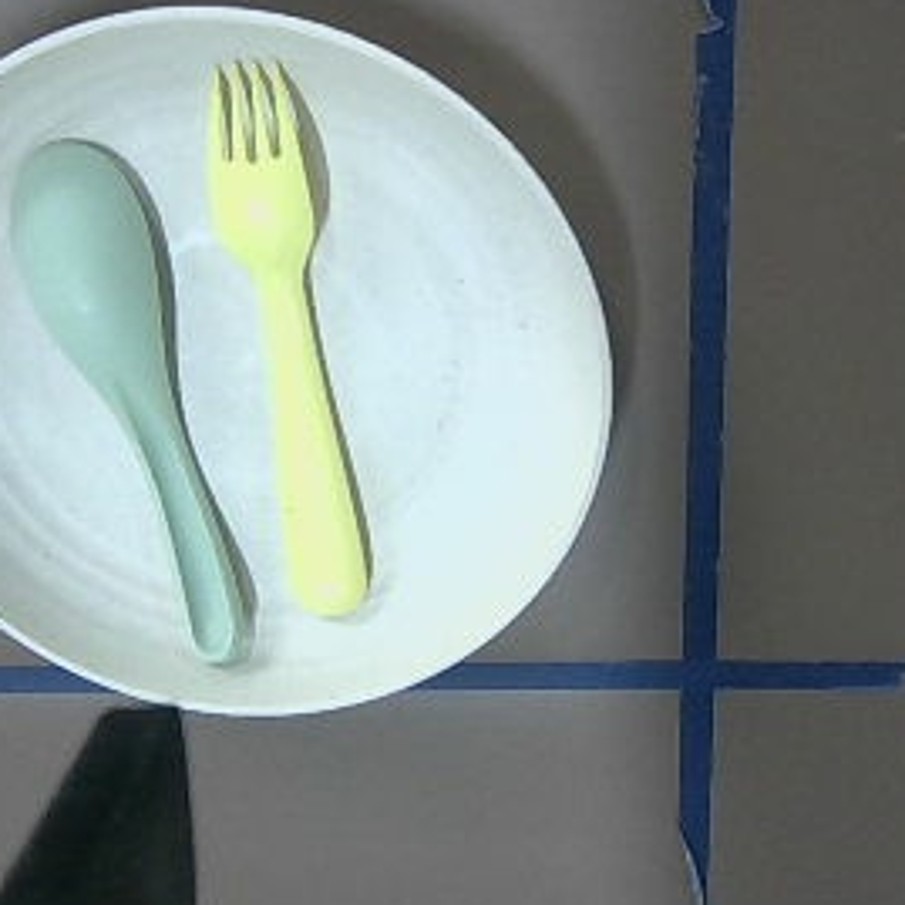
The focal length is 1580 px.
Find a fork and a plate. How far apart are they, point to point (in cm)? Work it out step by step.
Fork: pixel (254, 166), depth: about 39.4 cm
Plate: pixel (462, 324), depth: about 42.2 cm
Offset across the image: about 6.4 cm
Depth offset = 42.2 - 39.4 = 2.8 cm
Total distance = sqrt(offset across the image^2 + depth offset^2) = sqrt(6.4^2 + 2.8^2) = 7.0 cm
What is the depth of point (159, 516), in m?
0.445
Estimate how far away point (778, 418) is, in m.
0.436
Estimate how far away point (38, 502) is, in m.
0.441
